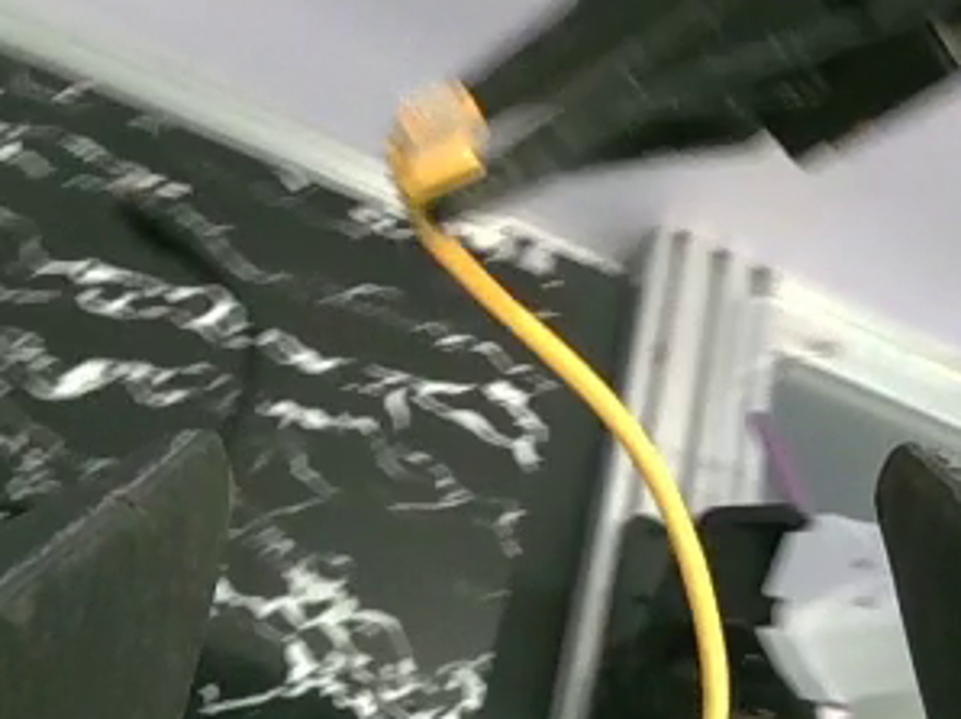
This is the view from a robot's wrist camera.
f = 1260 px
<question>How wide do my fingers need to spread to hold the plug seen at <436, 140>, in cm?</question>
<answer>It's about 1.9 centimetres across.</answer>
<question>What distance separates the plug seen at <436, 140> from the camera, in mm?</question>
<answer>Roughly 212 millimetres.</answer>
